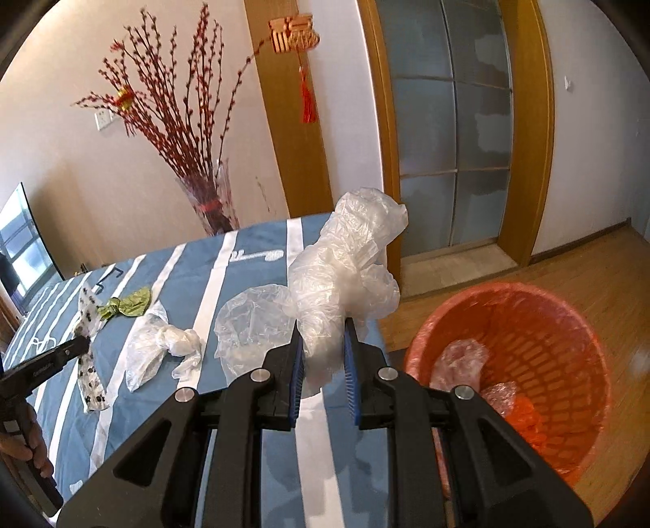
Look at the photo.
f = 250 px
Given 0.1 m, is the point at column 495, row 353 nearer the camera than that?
No

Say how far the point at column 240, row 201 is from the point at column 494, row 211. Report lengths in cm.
149.7 cm

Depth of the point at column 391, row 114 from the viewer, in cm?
71.6 cm

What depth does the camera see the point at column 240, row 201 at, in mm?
855 mm

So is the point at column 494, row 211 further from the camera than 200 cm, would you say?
No

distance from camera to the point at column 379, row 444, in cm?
15.8 cm

